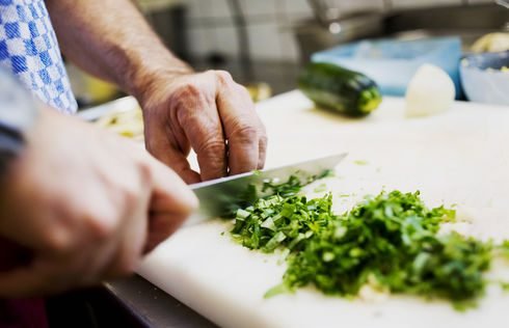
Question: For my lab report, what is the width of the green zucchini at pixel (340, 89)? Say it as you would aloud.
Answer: fifty-two millimetres

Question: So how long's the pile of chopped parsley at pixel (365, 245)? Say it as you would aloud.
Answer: one hundred ninety-nine millimetres

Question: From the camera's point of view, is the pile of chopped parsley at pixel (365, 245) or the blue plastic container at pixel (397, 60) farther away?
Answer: the blue plastic container

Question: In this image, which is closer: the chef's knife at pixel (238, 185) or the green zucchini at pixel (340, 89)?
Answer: the chef's knife

